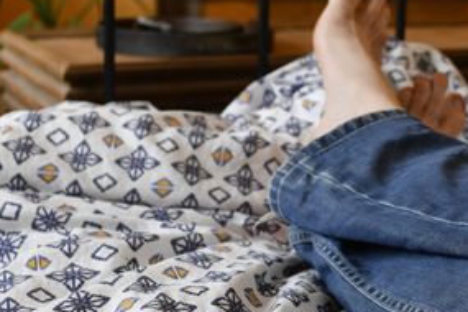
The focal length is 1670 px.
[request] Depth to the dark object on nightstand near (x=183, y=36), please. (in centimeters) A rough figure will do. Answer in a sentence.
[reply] The camera is 323cm from the dark object on nightstand near (x=183, y=36).
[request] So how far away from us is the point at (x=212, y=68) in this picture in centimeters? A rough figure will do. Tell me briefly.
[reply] Estimated at 321cm.
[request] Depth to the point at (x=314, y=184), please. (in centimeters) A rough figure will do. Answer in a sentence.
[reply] It's about 236cm away.
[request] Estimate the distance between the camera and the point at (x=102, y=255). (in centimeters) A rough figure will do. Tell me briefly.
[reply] Maybe 229cm.
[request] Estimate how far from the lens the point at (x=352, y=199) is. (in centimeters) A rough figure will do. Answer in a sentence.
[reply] It's 231cm away.
